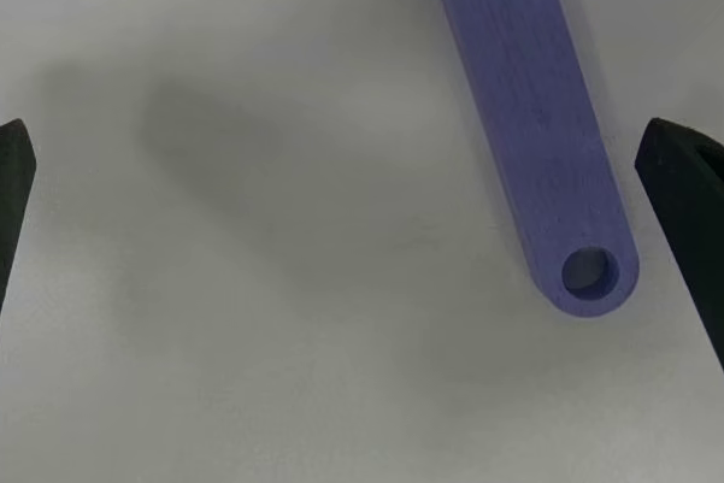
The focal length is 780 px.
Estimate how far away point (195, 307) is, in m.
0.15
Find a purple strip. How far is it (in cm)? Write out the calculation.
Position in the image: (521, 76)
Edge pixels: (472, 91), (577, 57)
Size in pixels = √((577 - 472)² + (91 - 57)²) = 110 px
True size ≈ 1.9 cm
Distance from the camera = focal length · true size / size in pixels = 780 · 1.9 / 110 = 13.5 cm
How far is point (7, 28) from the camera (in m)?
0.14
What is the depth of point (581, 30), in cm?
14.0
